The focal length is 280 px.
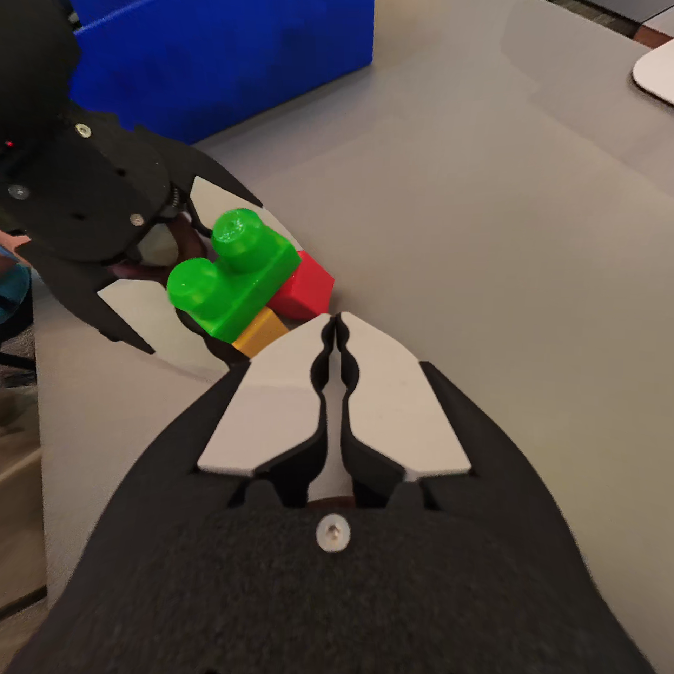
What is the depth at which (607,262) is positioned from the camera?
7.20 inches

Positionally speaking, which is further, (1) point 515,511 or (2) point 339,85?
(2) point 339,85

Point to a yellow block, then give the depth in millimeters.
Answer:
[260, 330], 167 millimeters

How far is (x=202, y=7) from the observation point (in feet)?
0.715

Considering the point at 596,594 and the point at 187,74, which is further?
the point at 187,74

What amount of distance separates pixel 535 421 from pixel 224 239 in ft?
0.624

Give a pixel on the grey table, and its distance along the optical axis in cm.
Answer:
(492, 218), 21.0 cm

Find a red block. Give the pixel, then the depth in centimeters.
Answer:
(304,288), 17.3 centimeters

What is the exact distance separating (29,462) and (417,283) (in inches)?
13.49

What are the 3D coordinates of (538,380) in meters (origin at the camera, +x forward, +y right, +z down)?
(0.166, 0.118, 0.026)

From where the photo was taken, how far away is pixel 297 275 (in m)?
0.168

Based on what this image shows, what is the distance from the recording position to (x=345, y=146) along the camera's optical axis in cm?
26.4

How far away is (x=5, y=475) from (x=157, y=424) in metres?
0.133

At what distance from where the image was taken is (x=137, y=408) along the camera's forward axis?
0.676ft

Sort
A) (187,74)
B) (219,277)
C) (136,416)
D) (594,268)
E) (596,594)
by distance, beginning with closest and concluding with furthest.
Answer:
(596,594) → (219,277) → (594,268) → (136,416) → (187,74)

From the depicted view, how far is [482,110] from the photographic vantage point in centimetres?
24.9

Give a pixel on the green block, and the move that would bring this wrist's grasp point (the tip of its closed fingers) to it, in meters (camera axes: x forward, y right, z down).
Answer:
(233, 281), offset (0.000, -0.052, -0.019)

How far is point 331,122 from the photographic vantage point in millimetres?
280

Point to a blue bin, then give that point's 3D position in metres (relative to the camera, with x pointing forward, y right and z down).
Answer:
(218, 65), at (0.254, -0.106, -0.243)

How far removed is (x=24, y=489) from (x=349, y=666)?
30.8 cm

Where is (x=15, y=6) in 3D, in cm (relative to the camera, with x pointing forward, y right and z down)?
(6.6, -7.5, -7.8)

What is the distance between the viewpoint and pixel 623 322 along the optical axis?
169mm
